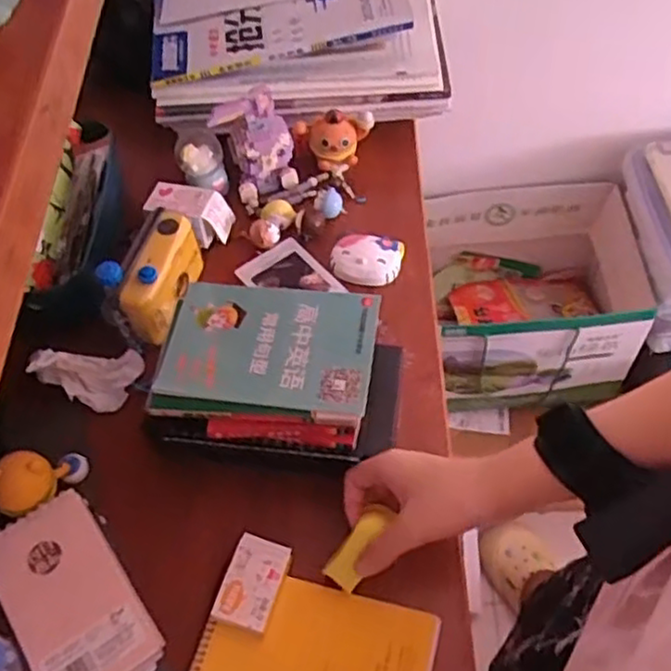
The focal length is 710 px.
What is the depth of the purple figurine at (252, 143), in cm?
66.8
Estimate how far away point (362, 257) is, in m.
0.63
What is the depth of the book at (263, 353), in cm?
49.7
